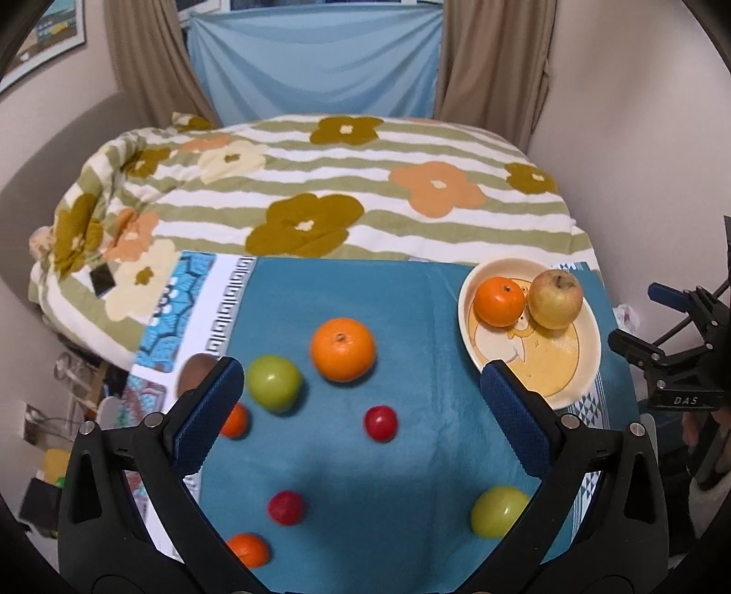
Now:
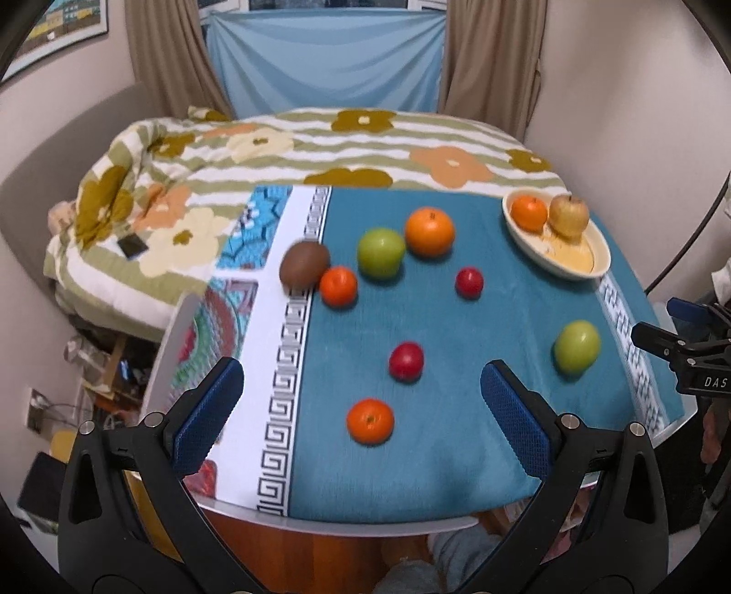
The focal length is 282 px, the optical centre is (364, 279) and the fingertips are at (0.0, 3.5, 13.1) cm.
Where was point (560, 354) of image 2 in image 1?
[473, 523]
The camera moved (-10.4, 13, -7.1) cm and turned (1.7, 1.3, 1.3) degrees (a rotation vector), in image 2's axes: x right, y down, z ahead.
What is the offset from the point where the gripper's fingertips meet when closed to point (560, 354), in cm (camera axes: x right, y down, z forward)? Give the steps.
In image 1: (473, 523)
Lens distortion: too large to triangulate
Depth by eye: about 22.2 cm
Right of the camera: about 19.5 cm
Down from the camera: about 7.4 cm
Offset = (right, down, depth) - fingertips = (19.5, 7.4, 22.2) - (0.0, 3.5, 13.1) = (19.5, 3.9, 9.1) cm
Would closing now pinch that exact spot? no
